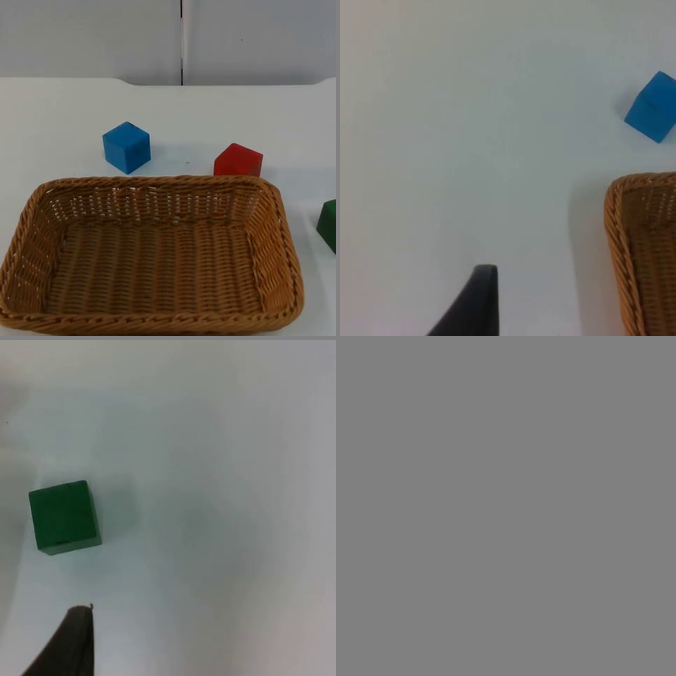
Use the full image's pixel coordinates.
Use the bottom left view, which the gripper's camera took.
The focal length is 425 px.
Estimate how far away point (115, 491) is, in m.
0.40
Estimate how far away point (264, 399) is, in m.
0.41
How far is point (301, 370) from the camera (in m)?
0.41
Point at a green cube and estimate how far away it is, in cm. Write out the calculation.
Location: (65, 516)
Endpoints: (57, 485), (70, 551)
Apparent span = √((70 - 57)² + (551 - 485)²) = 67 px
Physical span ≈ 5.7 cm
Depth = focal length × physical span / apparent span = 425 × 5.7 / 67 = 36.2 cm
